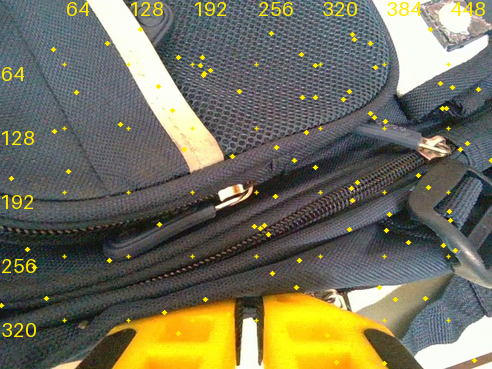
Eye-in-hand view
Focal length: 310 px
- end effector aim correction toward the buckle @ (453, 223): Right by 64 mm, up by 20 mm
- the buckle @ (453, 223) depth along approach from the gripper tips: 10 mm
